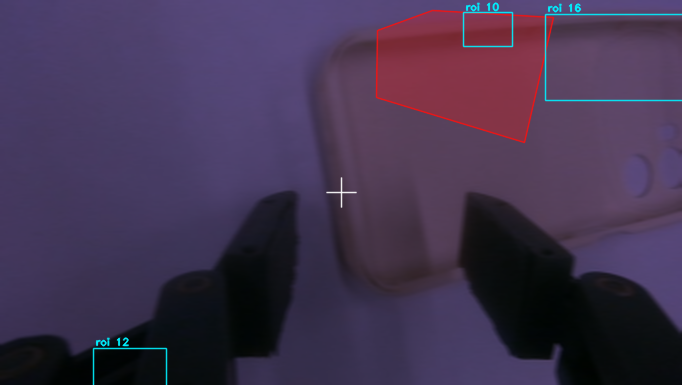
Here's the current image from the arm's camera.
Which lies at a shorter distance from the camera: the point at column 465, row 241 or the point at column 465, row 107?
The point at column 465, row 241.
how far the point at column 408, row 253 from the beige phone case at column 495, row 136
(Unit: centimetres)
5.5 cm.
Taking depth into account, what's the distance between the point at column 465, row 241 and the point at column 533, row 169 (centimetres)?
6.6 cm.
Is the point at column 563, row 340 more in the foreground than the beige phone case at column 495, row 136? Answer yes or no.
Yes.
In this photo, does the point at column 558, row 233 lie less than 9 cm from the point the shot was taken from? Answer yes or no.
No.
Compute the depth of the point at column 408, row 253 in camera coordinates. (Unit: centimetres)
12.7 cm.
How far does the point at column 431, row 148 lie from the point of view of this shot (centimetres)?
12.8 cm.
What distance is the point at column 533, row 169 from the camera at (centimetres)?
13.9 cm.
